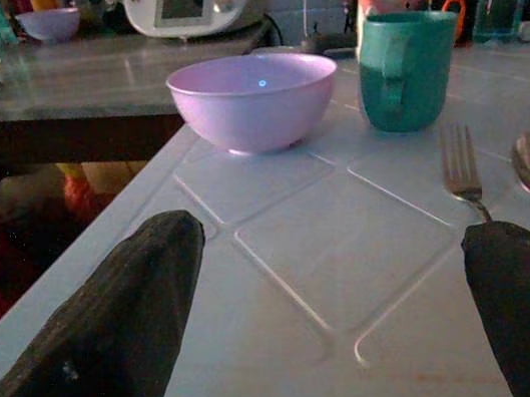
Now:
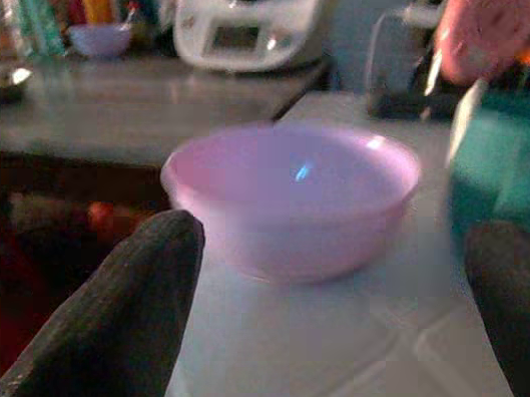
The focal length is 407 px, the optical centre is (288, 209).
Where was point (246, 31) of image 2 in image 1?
out of view
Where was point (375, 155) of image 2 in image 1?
[308, 63]
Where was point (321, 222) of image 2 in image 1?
[274, 94]
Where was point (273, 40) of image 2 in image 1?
[217, 5]
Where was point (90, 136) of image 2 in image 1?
[76, 99]
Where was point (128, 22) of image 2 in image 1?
[74, 5]
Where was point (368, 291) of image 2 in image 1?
[314, 151]
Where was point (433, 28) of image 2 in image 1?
out of view
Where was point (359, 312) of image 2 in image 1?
[309, 161]
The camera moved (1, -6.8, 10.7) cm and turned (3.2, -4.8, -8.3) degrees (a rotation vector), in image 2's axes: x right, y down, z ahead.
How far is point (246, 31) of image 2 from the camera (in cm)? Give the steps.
Match in image 1: out of view, so can't triangulate
Depth ~ 72.5 cm
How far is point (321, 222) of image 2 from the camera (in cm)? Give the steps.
Match in image 1: (274, 94)
Lens distortion: small
Corrected for the turn = (274, 94) rotated by (-3.2, 4.8, 8.3) degrees = (323, 120)
Parallax in y = 120 - 222 = -102 px
Pixels from centre = 120 - 209 = -89 px
Depth = (focal length * move down - pixels from centre * move ahead) / parallax = (407 * (-6.8) - (-89) * 10.7) / (-102) = (-2767.6 - (-952.3)) / (-102) = -1815.3 / (-102) = 17.8 cm
